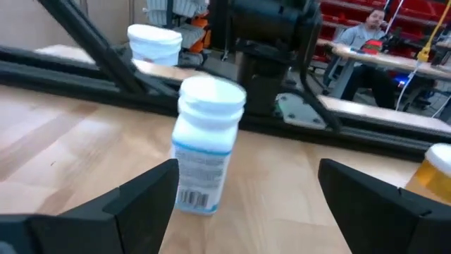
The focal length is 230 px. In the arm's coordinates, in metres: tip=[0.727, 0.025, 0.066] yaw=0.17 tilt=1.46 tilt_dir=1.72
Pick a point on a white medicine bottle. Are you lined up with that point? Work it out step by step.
White medicine bottle: pixel (205, 144)
Where the gripper would land if lowered straight down: (227, 250)
Gap right in the picture: about -0.022 m
Gap up in the picture: about 0.019 m
Picture right, in the arm's axes = (cos(yaw), sin(yaw)) = (cos(0.17), sin(0.17)) = (0.986, 0.169)
Picture up, in the arm's axes = (-sin(yaw), cos(yaw)) = (-0.169, 0.986)
Move = gap right * picture right + gap up * picture up = -0.022 * (0.986, 0.169) + 0.019 * (-0.169, 0.986) = (-0.025, 0.015) m
Target = tip + move = (0.727, 0.025) + (-0.025, 0.015) = (0.702, 0.040) m
Distance to move = sqrt((-0.025)^2 + 0.015^2) = 0.029 m
Lined up (within 0.02 m)? 0.029 >= 0.02, so no
